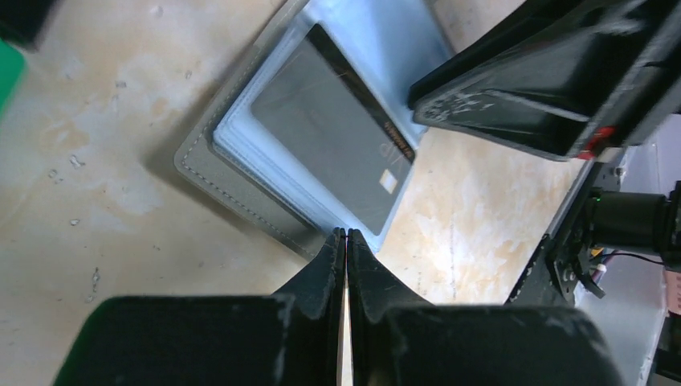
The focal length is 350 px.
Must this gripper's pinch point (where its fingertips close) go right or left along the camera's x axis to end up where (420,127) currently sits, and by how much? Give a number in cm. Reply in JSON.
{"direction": "right", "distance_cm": 4.2}

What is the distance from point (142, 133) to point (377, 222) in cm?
10.7

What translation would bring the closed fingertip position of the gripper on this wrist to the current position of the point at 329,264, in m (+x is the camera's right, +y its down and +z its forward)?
(-0.005, 0.002, -0.047)

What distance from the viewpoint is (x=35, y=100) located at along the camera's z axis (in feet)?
0.33

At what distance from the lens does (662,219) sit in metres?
0.33

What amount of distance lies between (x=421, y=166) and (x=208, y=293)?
0.14 m

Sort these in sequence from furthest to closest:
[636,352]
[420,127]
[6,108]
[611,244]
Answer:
[636,352], [611,244], [420,127], [6,108]

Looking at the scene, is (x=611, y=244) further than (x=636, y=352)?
No

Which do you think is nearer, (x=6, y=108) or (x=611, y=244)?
(x=6, y=108)

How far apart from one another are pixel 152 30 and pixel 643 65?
187mm

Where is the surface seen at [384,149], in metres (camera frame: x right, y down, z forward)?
(0.019, -0.021, 0.173)

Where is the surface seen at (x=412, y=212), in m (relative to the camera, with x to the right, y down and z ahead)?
(0.040, 0.012, 0.210)

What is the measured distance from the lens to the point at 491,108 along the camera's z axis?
0.17 meters

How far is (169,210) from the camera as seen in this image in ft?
0.41

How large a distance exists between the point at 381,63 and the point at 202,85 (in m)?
0.09

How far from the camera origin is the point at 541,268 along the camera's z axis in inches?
13.15

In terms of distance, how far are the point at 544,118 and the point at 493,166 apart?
0.10 m

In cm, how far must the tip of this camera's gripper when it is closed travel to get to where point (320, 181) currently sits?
2.7

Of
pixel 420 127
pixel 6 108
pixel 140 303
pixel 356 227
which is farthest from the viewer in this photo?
pixel 420 127

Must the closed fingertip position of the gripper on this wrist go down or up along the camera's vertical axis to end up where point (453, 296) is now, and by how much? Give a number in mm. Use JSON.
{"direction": "down", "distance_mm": 54}

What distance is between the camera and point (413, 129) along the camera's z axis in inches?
7.46

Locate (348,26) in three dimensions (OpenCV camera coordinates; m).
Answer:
(0.001, -0.075, 0.157)

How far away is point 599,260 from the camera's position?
42.0cm

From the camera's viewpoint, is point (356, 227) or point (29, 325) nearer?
point (29, 325)

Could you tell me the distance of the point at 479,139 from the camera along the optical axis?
0.25m

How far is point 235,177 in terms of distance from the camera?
0.13 metres

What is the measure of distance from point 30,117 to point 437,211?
0.655ft
